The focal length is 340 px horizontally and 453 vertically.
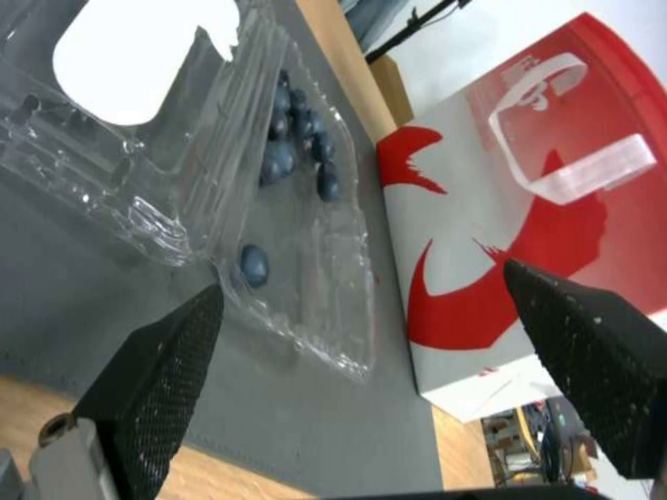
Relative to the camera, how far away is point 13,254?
10.4 centimetres

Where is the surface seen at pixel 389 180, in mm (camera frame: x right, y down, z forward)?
(83, -83, 482)

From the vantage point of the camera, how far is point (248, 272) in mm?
179

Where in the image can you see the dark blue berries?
(296,136)

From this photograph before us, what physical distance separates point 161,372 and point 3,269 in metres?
0.064

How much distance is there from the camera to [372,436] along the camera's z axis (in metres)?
0.263

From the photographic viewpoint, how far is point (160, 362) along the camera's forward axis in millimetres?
82

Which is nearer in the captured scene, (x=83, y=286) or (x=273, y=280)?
(x=83, y=286)

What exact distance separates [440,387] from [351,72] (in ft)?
1.286

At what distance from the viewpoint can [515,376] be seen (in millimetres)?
381

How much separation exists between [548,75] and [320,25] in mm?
295

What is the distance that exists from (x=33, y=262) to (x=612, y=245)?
0.406 m

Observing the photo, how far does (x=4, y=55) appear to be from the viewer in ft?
0.385

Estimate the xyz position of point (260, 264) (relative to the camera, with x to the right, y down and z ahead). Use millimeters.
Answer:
(-39, 3, 184)

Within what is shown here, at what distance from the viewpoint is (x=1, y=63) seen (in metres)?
0.116

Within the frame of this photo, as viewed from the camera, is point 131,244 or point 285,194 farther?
point 285,194

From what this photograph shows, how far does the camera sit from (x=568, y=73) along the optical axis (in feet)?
1.161

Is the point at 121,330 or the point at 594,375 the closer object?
the point at 594,375
